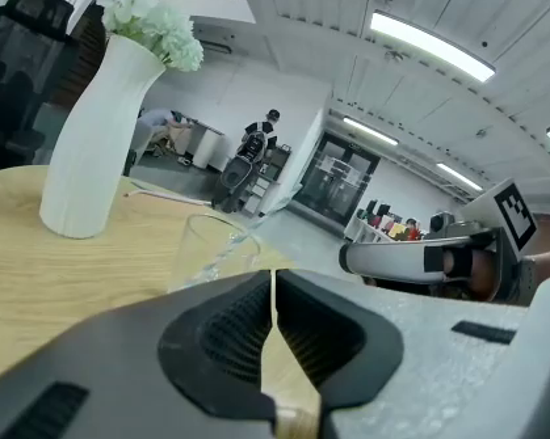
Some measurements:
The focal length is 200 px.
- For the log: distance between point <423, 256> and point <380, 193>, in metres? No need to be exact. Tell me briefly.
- The distance separating point <423, 256> and point <380, 193> is roughly 5.4 m.
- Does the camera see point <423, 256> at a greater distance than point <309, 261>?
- no
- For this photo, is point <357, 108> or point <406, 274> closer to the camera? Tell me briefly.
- Comparing point <357, 108> and point <406, 274>, the smaller distance from the camera belongs to point <406, 274>.
